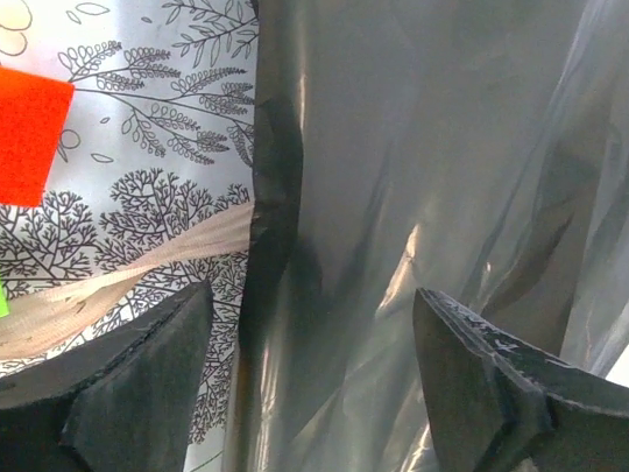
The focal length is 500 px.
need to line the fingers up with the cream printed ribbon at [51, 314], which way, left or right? left
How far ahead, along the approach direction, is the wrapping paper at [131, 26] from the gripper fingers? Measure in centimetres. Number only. 7
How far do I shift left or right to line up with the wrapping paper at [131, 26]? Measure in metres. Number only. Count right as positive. -0.06
